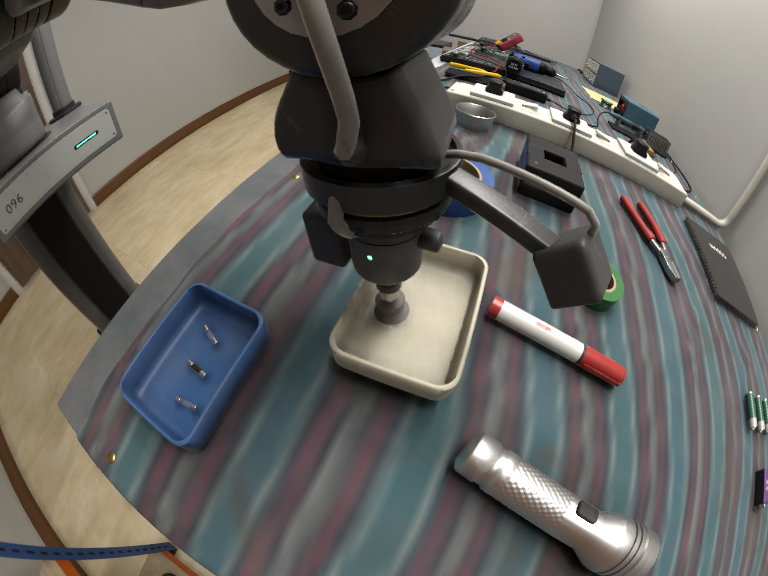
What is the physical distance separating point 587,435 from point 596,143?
1.670 feet

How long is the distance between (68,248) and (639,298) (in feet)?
3.731

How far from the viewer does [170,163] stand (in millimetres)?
1853

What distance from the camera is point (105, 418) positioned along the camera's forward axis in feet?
0.532

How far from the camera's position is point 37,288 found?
3.593 feet

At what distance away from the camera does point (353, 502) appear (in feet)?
0.516

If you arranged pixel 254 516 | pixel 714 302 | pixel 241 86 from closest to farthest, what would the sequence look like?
pixel 254 516 → pixel 714 302 → pixel 241 86

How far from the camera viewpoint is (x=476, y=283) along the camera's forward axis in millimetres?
229

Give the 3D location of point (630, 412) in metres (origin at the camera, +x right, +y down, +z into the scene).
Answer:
(0.210, 0.106, 0.191)

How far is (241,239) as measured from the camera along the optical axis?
0.925ft

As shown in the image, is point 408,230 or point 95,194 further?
point 95,194

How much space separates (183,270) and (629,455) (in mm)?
429

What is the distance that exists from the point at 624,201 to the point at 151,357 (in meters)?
0.615

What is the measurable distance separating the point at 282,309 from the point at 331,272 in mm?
53

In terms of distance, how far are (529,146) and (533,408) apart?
32.7cm

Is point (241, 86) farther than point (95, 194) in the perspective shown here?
Yes

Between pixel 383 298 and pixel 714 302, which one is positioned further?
pixel 714 302

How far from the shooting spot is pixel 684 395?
0.644 ft

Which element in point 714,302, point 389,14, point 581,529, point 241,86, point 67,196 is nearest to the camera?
point 389,14

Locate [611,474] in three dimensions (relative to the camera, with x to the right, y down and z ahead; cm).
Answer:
(17.4, 14.2, 16.2)

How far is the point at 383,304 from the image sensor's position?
0.202 metres

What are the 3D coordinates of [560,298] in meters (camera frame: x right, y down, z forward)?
(0.064, 0.004, 0.100)

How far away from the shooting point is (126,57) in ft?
3.985
